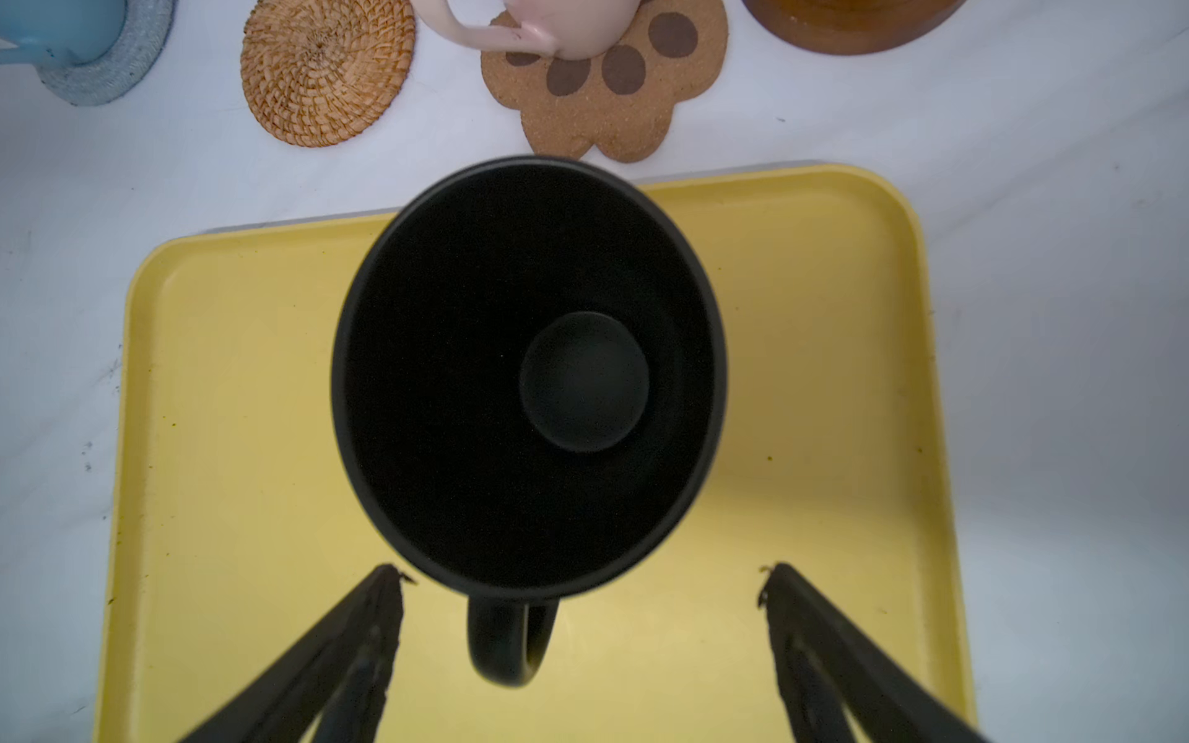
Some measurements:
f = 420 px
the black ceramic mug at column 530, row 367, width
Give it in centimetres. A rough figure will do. Approx. 9 centimetres.
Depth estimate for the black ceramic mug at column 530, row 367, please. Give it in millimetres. Approx. 184 millimetres.
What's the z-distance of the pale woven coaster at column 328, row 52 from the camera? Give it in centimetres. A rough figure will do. Approx. 23 centimetres.
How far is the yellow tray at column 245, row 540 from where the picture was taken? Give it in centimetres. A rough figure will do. Approx. 21 centimetres.
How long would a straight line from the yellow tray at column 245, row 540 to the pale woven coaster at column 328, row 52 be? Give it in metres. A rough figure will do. Approx. 0.25 metres.
